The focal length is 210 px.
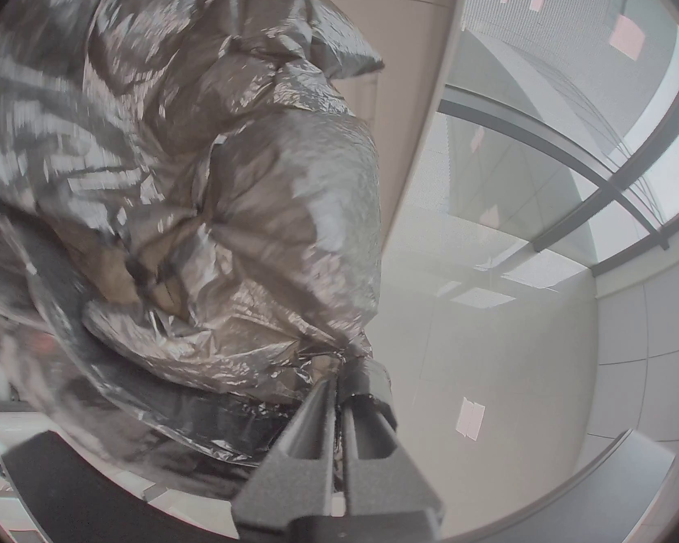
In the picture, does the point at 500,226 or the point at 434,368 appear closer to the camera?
the point at 434,368

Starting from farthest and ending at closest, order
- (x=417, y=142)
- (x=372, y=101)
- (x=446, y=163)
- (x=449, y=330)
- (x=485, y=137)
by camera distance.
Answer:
(x=449, y=330) → (x=446, y=163) → (x=485, y=137) → (x=417, y=142) → (x=372, y=101)

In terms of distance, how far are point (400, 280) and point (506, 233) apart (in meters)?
0.975

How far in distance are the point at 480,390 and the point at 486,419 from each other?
19.3cm

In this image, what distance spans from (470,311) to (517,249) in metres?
0.665

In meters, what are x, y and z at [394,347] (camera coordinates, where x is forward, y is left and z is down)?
(1.138, -0.311, 0.427)

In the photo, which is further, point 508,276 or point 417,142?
point 508,276

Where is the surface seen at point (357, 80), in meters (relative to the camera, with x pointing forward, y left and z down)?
(0.357, -0.041, -0.412)

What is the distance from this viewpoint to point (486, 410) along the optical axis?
948mm

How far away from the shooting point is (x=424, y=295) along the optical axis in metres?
1.245

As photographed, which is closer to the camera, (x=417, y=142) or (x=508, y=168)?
(x=417, y=142)

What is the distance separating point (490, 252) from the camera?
133.3cm

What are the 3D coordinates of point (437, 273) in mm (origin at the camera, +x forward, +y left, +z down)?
(1296, -634, 14)

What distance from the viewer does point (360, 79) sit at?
1.162ft

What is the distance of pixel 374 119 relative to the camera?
44.1 cm

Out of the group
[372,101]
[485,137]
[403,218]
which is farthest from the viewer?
[403,218]

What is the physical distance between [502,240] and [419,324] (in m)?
0.960

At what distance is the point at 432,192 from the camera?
1.237 m

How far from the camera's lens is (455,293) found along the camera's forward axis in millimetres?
1240

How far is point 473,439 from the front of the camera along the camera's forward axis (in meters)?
0.799

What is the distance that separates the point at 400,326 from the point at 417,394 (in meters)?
0.400

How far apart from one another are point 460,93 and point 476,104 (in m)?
0.092

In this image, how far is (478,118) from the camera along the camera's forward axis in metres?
0.652
